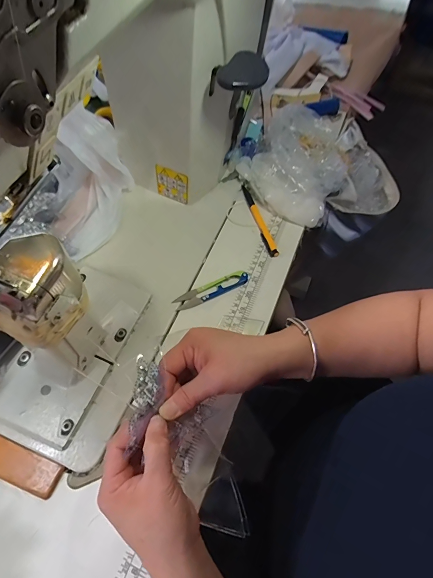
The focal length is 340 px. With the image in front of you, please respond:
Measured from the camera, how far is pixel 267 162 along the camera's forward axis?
505mm

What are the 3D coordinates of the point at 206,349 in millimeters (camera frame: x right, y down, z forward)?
(-9, 54, 304)

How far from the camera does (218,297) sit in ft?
1.452

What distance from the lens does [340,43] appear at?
679 millimetres

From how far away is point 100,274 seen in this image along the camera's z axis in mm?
449

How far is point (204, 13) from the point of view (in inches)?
11.50

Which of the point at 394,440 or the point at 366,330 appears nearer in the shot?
the point at 394,440

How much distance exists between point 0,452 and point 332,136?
60.8cm

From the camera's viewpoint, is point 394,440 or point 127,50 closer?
point 394,440

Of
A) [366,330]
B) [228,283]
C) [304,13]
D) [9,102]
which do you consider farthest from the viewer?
[304,13]

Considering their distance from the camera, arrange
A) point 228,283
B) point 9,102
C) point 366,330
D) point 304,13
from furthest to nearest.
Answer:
point 304,13, point 228,283, point 366,330, point 9,102

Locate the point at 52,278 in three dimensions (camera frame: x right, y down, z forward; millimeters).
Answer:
(-127, -8, 262)

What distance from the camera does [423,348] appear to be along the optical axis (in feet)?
1.086

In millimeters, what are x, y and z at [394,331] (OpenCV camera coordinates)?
(174, 41, 331)

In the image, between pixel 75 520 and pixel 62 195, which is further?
pixel 62 195

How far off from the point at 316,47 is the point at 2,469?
84.5cm

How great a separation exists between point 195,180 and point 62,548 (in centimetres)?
44.7

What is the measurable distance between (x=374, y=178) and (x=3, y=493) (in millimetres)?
694

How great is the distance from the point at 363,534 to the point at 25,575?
30.7cm

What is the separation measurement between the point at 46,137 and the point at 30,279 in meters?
0.108

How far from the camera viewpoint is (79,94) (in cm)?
20.2

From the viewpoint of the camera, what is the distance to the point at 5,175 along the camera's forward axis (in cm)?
18.1

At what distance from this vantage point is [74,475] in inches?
13.90
